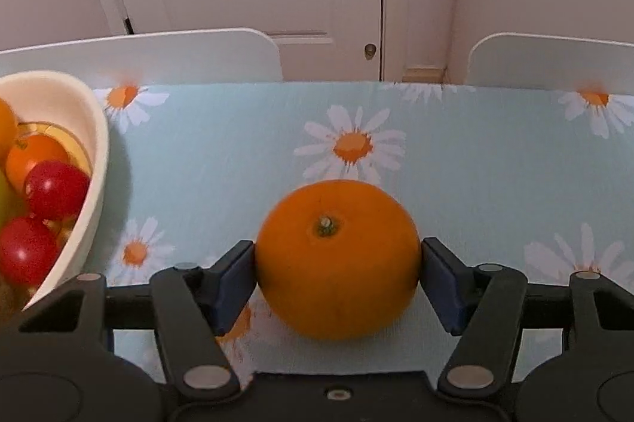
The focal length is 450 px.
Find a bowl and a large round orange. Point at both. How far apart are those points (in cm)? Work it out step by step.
Bowl: pixel (40, 97), depth ≈ 22.8 cm
Large round orange: pixel (339, 248), depth ≈ 13.1 cm
Difference in the image plane ≈ 19.2 cm
Depth difference = 22.8 − 13.1 = 9.7 cm
Distance = √(difference in the image plane² + depth difference²) = √(19.2² + 9.7²) = 21.5 cm
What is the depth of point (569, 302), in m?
0.086
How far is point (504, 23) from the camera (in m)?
0.729
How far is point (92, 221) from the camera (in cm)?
16.4
